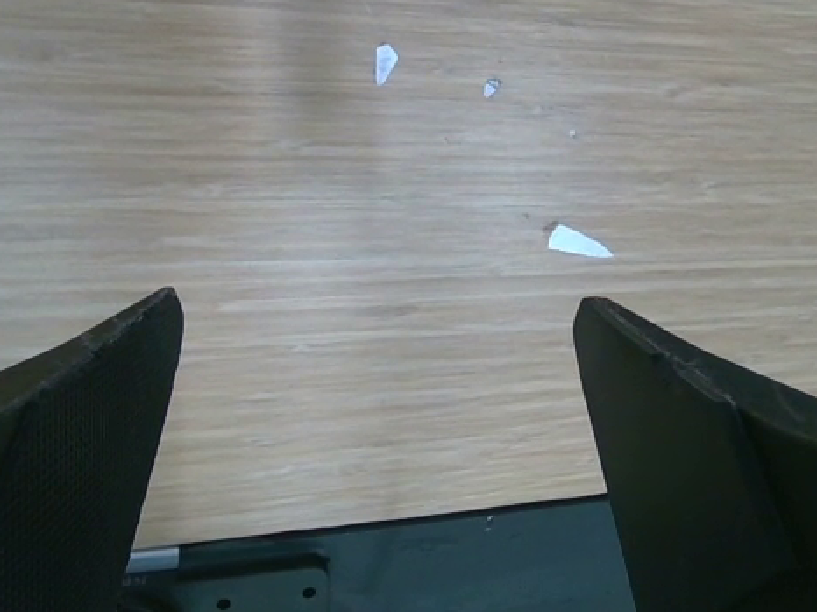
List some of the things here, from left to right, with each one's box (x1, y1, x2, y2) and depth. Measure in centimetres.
1. white paper scrap: [375, 44, 398, 86], 27.9 cm
2. white paper scrap: [549, 224, 614, 258], 32.2 cm

